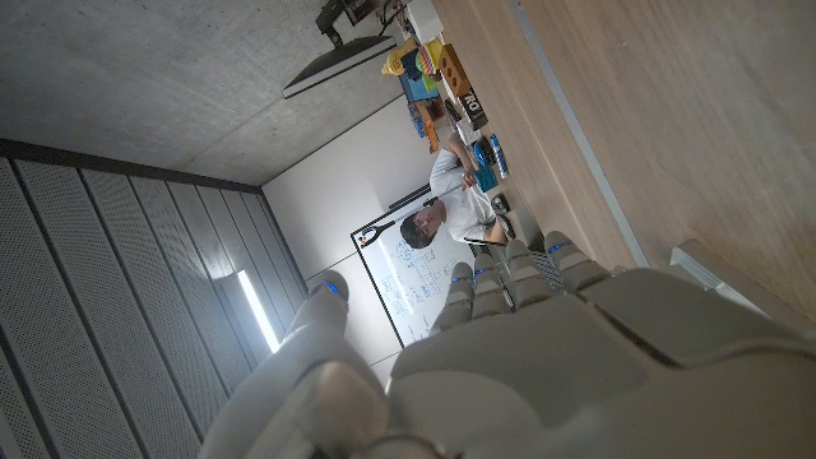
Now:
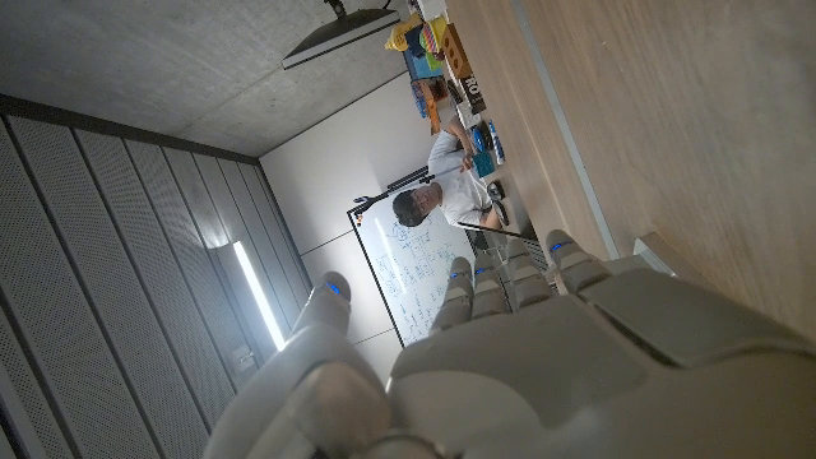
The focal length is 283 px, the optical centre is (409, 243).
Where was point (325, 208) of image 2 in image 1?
[328, 232]
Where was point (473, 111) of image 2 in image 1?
[474, 127]
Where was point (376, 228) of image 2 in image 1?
[380, 249]
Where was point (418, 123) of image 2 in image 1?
[418, 143]
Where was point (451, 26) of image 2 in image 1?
[449, 46]
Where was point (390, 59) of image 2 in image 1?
[387, 83]
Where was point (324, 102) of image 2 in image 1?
[324, 129]
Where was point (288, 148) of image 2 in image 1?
[290, 176]
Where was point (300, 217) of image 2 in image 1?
[303, 242]
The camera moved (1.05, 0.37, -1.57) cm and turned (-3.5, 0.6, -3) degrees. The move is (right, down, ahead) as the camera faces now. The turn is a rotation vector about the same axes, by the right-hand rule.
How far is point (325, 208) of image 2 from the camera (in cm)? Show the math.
In image 1: (328, 232)
Lens distortion: small
With the camera's turn undone = (328, 232) rotated by (3.5, -0.6, 3) degrees = (326, 210)
Shift in y = 210 - 208 = 2 px, too small to triangulate
Depth by eye ≈ 239.0 cm
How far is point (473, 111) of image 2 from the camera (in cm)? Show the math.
In image 1: (474, 127)
Lens distortion: small, but non-square pixels can throw off triangulation
Depth by eye ≈ 71.4 cm
